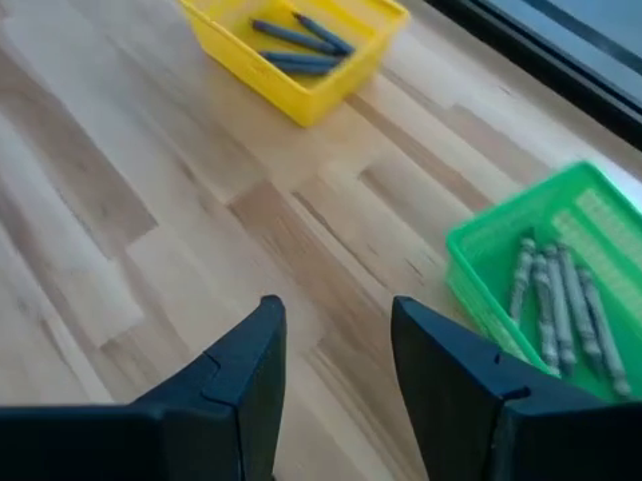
Which horizontal direction, as seen in the wrist camera image, should the grey crayon near <270, 28> be moved so it's aligned with the gripper?
Answer:
right
To line up with the gripper, should the yellow bin near <363, 20> travel right or left across the picture?
Answer:
left
Which way in the image should the gripper move, vertically, to back off from the yellow bin near <363, 20>? Reply with up or down.
Answer:
down
